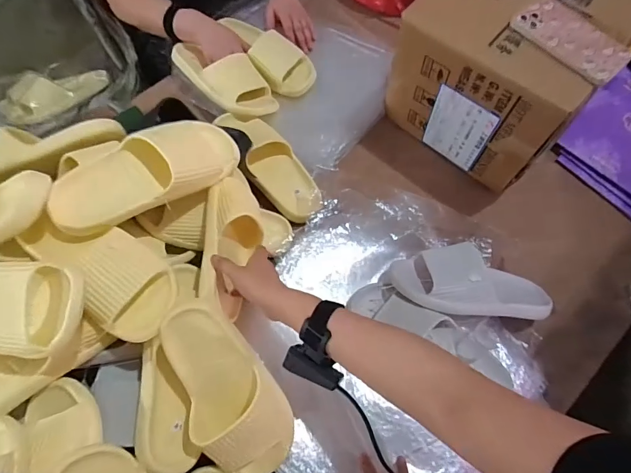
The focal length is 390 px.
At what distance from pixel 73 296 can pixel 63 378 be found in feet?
0.46

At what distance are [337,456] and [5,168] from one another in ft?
1.99

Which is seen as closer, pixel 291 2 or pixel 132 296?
pixel 132 296

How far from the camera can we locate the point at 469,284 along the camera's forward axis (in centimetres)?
55.0

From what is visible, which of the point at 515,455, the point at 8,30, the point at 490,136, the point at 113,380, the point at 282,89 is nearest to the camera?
the point at 515,455

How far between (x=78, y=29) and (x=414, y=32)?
0.88 metres

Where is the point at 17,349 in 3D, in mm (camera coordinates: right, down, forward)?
(-299, 114, 410)

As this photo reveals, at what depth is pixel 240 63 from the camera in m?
0.74

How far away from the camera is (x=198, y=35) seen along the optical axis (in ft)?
2.61

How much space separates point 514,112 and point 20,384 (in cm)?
71.4

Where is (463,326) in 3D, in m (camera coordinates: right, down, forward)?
(0.222, 0.135, 0.574)

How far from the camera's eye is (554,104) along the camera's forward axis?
488mm

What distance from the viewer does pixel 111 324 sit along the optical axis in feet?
1.52

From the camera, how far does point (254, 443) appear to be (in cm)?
50.1

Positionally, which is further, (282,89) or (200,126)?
(282,89)

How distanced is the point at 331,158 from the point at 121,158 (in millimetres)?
343

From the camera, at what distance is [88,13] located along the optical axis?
928mm

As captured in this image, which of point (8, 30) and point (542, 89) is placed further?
point (8, 30)

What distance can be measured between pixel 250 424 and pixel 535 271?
506 millimetres

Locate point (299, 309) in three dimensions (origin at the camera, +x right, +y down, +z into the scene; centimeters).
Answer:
(-1.8, 8.5, 45.5)

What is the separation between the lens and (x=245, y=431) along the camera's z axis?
0.50 meters

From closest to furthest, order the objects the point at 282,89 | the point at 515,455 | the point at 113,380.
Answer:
1. the point at 515,455
2. the point at 113,380
3. the point at 282,89

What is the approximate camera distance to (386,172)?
70.5cm
